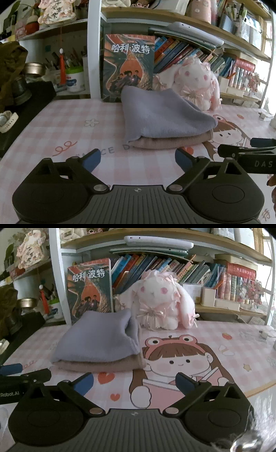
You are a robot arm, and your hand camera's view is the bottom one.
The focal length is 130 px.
How far does the camera sit from the tall book at (89, 292) in metres? Round it.
Approx. 0.39 m
how about the pink checked desk mat at (232, 349), is it farther than 0.15 m from the camera
Answer yes or no.
Yes
Is it pixel (49, 267) or the folded beige garment at (101, 365) that's farther from the camera?
Pixel (49, 267)
What is the distance between the folded beige garment at (101, 365) and the folded lavender garment at (100, 340), measured point to point in metres? Round it.
Approx. 0.05 m
depth from camera for the folded lavender garment at (100, 340)
In metres, please. Round it.
Approx. 0.26 m
Is pixel (126, 384) in excess of 0.5 m from the lens? Answer yes or no.
No
